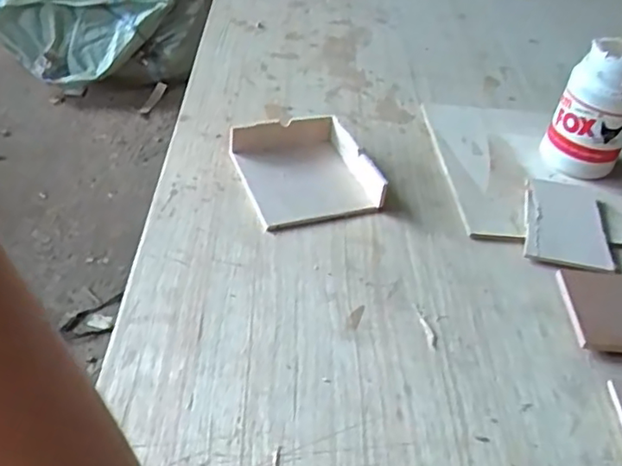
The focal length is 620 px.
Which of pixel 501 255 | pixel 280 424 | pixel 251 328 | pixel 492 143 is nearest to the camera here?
pixel 280 424

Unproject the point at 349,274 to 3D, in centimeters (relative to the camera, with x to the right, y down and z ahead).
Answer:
(3.2, 3.5, 52.6)

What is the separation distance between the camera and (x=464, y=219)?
0.602m

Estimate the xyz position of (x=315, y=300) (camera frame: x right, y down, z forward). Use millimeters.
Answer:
(4, 55, 507)

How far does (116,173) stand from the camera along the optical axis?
178.2cm

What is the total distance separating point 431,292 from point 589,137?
264 millimetres

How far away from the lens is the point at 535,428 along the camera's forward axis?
44.0cm

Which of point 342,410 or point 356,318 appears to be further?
point 356,318

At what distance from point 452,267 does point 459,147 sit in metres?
0.192

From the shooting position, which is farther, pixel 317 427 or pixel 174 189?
pixel 174 189

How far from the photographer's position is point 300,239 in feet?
1.798

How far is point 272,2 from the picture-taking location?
3.024 feet

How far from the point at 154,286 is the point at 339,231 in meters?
0.174

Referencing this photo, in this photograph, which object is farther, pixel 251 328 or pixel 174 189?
pixel 174 189

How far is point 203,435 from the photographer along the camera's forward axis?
1.321 ft

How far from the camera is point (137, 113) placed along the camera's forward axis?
75.41 inches

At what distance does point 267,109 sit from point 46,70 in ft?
4.695

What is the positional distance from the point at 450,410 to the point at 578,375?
0.112 metres

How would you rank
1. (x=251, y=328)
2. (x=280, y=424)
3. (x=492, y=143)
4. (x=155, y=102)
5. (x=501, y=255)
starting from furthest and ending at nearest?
1. (x=155, y=102)
2. (x=492, y=143)
3. (x=501, y=255)
4. (x=251, y=328)
5. (x=280, y=424)

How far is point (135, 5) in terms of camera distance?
1868 millimetres

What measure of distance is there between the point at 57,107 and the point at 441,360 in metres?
1.733

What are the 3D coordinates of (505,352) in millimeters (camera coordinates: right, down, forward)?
(152, 93, 486)

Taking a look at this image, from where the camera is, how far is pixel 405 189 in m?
0.620
